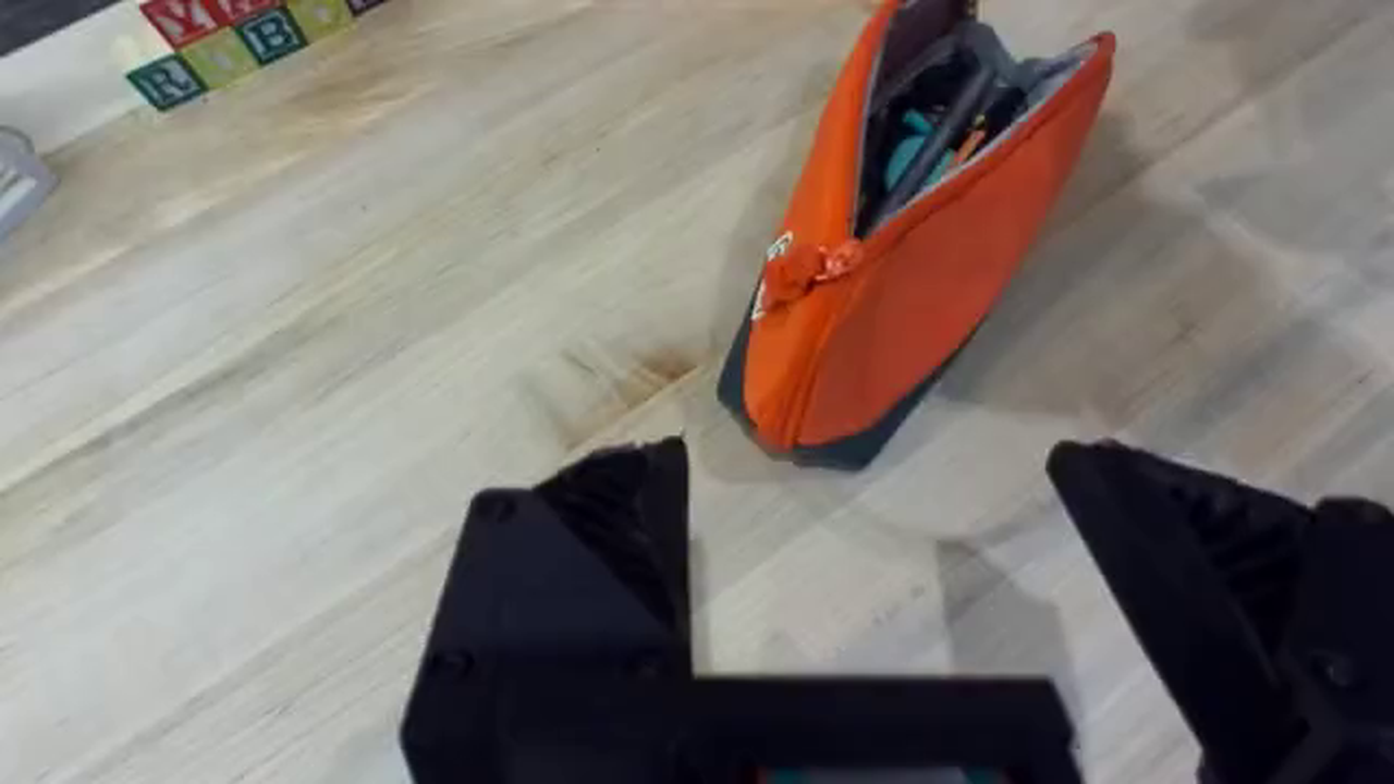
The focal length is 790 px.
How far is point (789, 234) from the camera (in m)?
0.320
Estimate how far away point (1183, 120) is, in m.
0.418
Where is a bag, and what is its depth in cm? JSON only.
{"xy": [915, 240], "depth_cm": 30.0}
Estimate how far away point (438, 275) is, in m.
0.398
